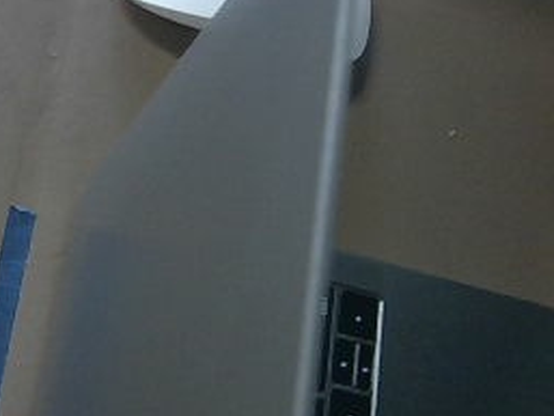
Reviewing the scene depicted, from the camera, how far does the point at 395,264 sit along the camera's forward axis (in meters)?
0.404

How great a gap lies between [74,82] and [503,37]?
0.202 metres

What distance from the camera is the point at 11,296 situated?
0.334 metres

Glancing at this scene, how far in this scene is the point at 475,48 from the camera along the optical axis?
1.489 ft

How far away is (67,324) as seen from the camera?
31.2 cm

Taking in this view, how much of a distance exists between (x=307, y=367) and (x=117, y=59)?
0.809ft

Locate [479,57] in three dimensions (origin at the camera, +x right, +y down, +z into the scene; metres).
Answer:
(0.087, -0.066, 0.453)

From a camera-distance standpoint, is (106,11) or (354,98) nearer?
(106,11)

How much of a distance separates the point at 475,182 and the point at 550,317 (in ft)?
0.205

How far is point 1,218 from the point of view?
33.9 centimetres

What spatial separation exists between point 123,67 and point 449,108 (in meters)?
0.145

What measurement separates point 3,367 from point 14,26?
0.409 ft

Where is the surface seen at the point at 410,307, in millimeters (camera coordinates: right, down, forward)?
(50, 38, 390)

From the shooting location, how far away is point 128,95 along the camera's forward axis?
1.225 feet

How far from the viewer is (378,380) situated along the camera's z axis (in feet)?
1.215

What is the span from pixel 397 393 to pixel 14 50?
18.8 centimetres

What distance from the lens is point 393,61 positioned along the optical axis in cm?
43.3

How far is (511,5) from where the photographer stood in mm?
469

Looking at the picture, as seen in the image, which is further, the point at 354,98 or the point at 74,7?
the point at 354,98

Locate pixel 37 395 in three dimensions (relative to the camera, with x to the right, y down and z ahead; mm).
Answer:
(-79, 62, 326)
